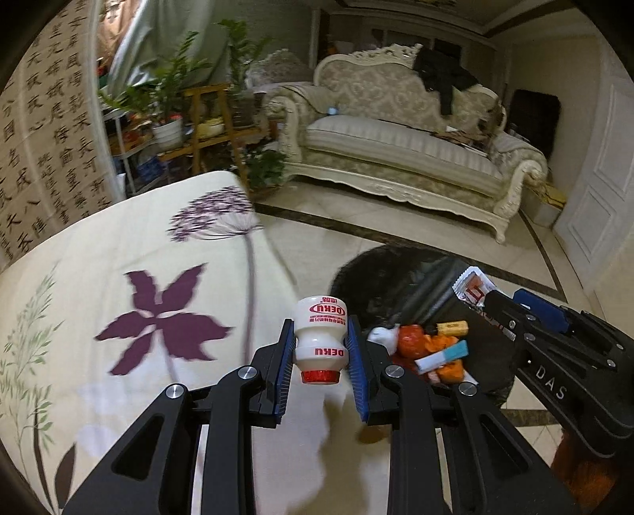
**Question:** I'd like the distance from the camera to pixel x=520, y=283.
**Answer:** around 41.9 in

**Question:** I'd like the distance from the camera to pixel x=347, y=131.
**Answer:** around 49.1 in

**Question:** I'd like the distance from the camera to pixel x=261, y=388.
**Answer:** around 2.9 in

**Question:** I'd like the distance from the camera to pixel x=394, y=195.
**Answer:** around 55.9 in

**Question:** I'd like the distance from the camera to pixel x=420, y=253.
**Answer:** around 14.4 in

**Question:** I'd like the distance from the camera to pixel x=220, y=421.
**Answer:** around 2.1 in

